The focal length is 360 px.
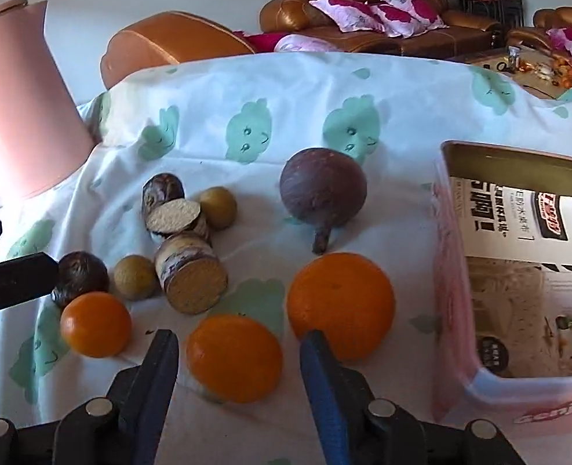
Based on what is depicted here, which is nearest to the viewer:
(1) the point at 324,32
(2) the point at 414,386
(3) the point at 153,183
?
(2) the point at 414,386

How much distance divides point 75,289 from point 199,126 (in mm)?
197

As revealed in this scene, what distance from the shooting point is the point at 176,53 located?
3.406ft

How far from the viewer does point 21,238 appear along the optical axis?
9.52 inches

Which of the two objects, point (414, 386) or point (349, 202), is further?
point (349, 202)

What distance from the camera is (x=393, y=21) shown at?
6.943 ft

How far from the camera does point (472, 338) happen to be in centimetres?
10.1

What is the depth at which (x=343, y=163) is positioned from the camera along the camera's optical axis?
193 millimetres

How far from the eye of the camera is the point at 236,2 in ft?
7.049

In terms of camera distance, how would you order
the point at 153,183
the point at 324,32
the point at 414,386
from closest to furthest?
1. the point at 414,386
2. the point at 153,183
3. the point at 324,32

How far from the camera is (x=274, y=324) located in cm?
16.8

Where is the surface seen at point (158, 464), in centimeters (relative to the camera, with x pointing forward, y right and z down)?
(11.7, -4.9, 9.6)

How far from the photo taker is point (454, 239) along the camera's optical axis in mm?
140

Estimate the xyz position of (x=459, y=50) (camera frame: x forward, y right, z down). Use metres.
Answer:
(2.250, 1.381, -1.390)

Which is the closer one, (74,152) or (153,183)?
(153,183)

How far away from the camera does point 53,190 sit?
0.314 metres

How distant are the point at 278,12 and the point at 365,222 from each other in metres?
2.480

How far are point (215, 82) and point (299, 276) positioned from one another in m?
0.240

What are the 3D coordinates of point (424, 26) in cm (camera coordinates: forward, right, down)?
(226.1, 111.3, -156.9)

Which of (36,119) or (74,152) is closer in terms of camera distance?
(36,119)

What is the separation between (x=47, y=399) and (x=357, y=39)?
2.155m

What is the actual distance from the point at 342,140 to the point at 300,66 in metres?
0.086

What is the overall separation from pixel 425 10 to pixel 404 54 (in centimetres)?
92.1
